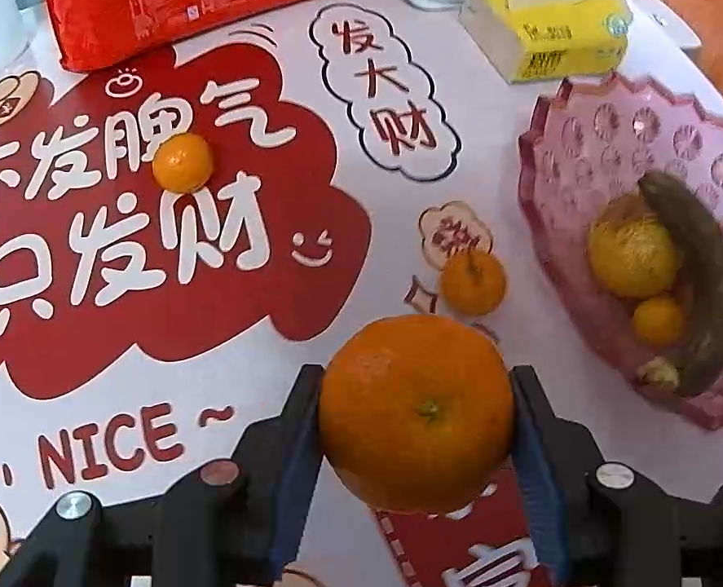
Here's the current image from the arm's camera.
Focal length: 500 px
<question>Let me know the depth of the surface at (297, 15).</question>
<answer>The range from the camera to the surface at (297, 15) is 41.4 centimetres.</answer>
<question>How far back from the lens is the surface at (443, 454)?</question>
<answer>The surface at (443, 454) appears at a camera distance of 9.4 centimetres.</answer>
<question>distance from the surface at (443, 454) to the surface at (328, 284)?</question>
<answer>The surface at (443, 454) and the surface at (328, 284) sit about 21.8 centimetres from each other.</answer>
<question>camera distance: the surface at (244, 162) less than the surface at (114, 395)? (Y/N)</question>
<answer>N</answer>
<question>The surface at (619, 536): more than 3.6 centimetres from the lens or not? (Y/N)</question>
<answer>Y</answer>
<question>Guess how far the surface at (328, 284) is from the lens.</question>
<answer>The z-distance from the camera to the surface at (328, 284) is 30.5 centimetres.</answer>
<question>Distance of the surface at (109, 228) from the lens?</question>
<answer>From the viewpoint of this photo, the surface at (109, 228) is 30.6 centimetres away.</answer>
